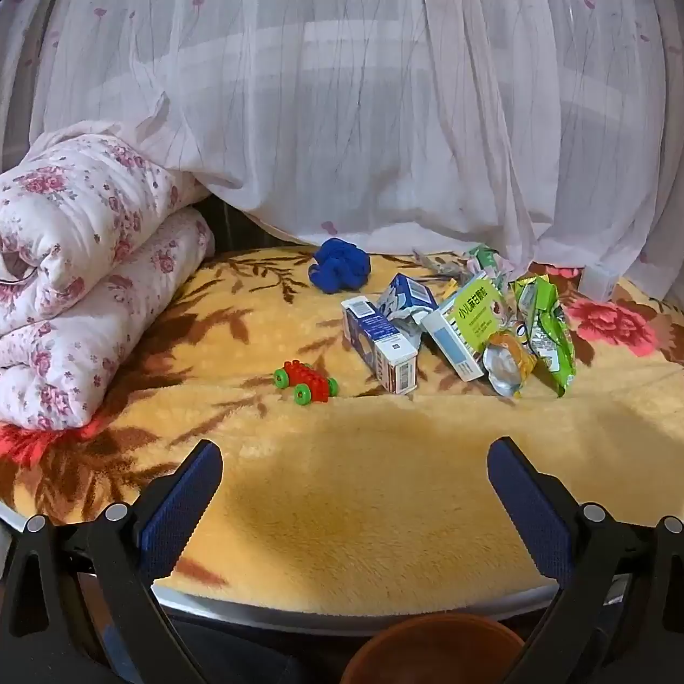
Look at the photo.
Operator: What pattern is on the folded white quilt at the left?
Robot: Pink and red flowers
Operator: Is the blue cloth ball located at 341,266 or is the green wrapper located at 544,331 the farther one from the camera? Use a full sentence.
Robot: Of the blue cloth ball located at 341,266 and the green wrapper located at 544,331, the camera is farther from the blue cloth ball.
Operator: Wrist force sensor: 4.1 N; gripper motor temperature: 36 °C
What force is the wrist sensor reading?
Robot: 4.1 N
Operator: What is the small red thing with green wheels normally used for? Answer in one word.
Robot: Play
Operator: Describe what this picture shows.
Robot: A gripper faces a bed with a yellow blanket, where a folded quilt, a small wheeled toy, boxes, wrappers and a crumpled blue item lie in front of a sheer curtain.
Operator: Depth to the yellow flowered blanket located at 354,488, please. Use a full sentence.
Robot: In this image, the depth of the yellow flowered blanket located at 354,488 is roughly 21.7 cm.
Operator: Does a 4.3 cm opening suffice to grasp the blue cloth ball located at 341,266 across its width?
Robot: No
